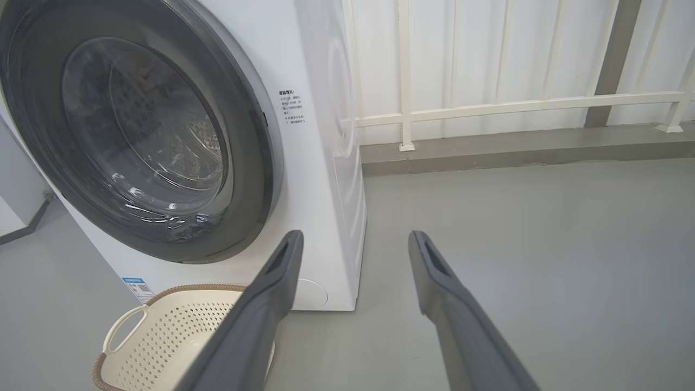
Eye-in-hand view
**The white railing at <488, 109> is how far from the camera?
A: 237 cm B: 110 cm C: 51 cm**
B

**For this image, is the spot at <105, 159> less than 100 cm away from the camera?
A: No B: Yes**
B

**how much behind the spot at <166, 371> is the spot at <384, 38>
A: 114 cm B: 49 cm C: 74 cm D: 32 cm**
B

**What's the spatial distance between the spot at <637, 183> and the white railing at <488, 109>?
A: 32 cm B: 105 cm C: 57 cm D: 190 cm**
C

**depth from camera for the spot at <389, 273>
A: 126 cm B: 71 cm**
B

